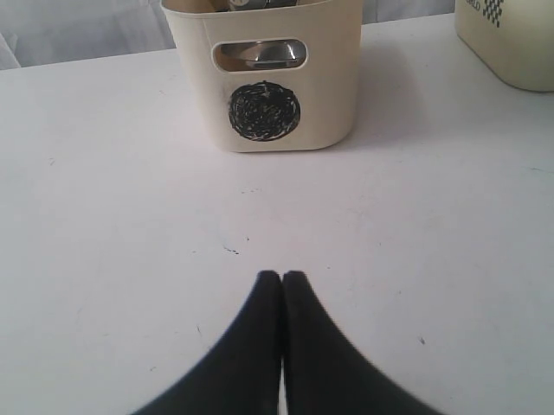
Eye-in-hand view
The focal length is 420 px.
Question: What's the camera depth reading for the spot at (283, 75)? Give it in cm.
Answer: ~36.4 centimeters

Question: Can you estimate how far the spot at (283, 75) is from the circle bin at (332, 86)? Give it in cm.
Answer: ~4.6 centimeters

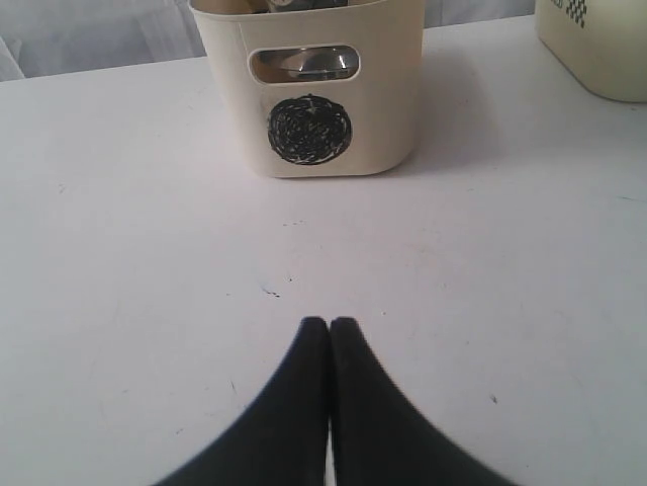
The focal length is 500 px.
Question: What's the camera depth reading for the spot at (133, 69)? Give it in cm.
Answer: ~67.8 centimeters

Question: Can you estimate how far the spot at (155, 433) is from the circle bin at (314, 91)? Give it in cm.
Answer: ~24.5 centimeters

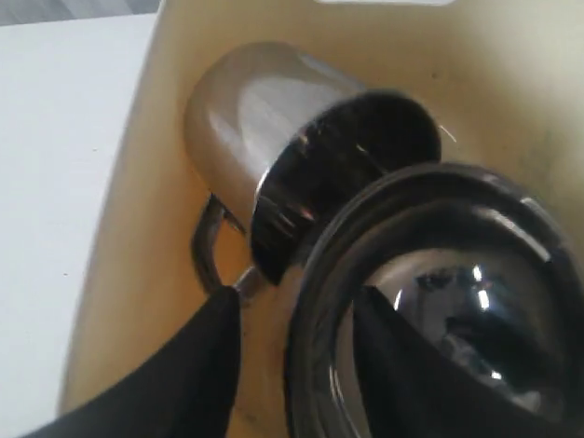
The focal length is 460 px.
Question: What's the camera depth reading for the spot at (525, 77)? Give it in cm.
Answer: ~22.6 centimeters

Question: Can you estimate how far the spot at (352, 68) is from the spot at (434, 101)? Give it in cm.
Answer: ~5.7 centimeters

